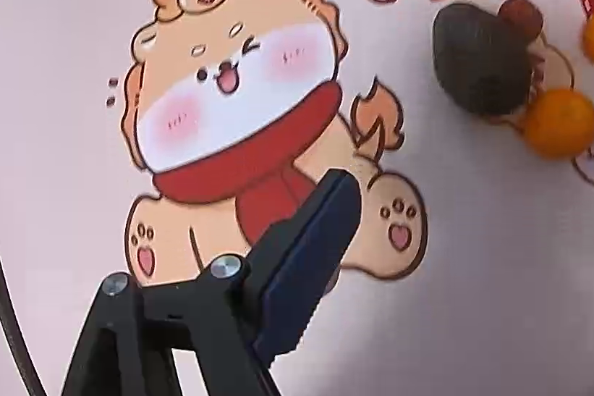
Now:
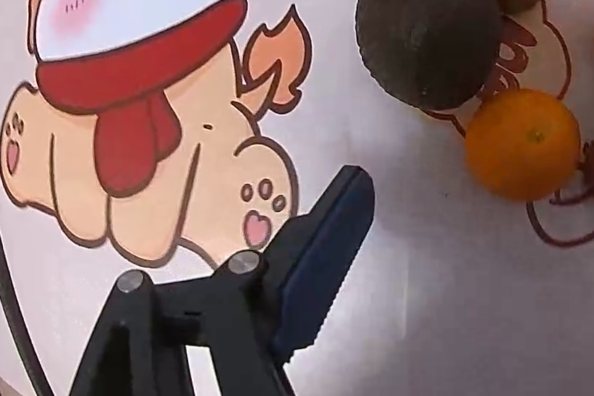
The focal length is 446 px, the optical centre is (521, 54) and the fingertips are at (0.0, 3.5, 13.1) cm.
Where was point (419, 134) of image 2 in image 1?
[490, 137]
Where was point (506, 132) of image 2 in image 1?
[547, 120]
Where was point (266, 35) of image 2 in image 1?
[363, 102]
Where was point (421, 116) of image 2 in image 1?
[488, 127]
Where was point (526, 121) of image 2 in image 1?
[558, 110]
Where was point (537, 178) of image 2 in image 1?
[574, 143]
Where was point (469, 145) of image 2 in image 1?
[525, 135]
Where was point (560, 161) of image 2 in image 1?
[586, 129]
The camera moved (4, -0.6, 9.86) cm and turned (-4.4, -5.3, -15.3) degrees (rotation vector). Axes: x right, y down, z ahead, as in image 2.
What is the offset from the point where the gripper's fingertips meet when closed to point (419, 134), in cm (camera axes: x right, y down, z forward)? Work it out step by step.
Same point in image 1: (490, 137)
Lens distortion: small
With the camera's turn undone = (490, 137) rotated by (4.4, 5.3, 15.3) degrees = (515, 97)
Disparity in x = 515 − 419 = 96 px
Pixels from centre = 515 − 521 = -6 px
Depth = (focal length × move right − pixels from centre × move ahead) / disparity = (446 × 4 − (-6) × 9.86) / 96 = (1784 − (-59.16)) / 96 = 1843.16 / 96 = 19.2 cm
Right of the camera = (x − centre x) × depth / focal length = (419 − 521) × 19.2 / 446 = -4.4 cm
Down from the camera = (y − centre y) × depth / focal length = (134 − 54) × 19.2 / 446 = 3.4 cm
From the fingertips = (right, down, depth) − fingertips = (-4.4, 3.4, 19.2) − (0.0, 3.5, 13.1) = (-4.4, -0.1, 6.1) cm
Between the fingers? no
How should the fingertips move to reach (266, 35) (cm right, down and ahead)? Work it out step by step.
Same point in image 1: (363, 102)
Lens distortion: too large to triangulate
Estimated depth ≈ 18.0 cm
Right of the camera ≈ -11.6 cm
Down from the camera ≈ -0.9 cm
From the fingertips = (right, down, depth) − fingertips = (-11.6, -0.9, 18.0) − (0.0, 3.5, 13.1) = (-11.6, -4.4, 4.9) cm
Between the fingers? no
